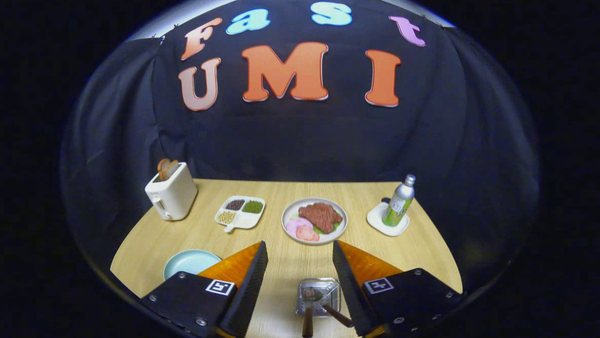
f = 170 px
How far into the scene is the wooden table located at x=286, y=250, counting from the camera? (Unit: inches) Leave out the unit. 15.6
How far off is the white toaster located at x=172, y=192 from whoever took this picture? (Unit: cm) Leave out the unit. 44.4
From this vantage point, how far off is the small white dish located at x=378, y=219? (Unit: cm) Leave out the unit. 46.0
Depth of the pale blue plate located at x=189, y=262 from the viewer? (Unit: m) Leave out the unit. 0.314
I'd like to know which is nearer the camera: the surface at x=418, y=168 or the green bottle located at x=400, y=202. green bottle located at x=400, y=202
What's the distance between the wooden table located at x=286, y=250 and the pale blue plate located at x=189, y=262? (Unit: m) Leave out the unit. 0.289
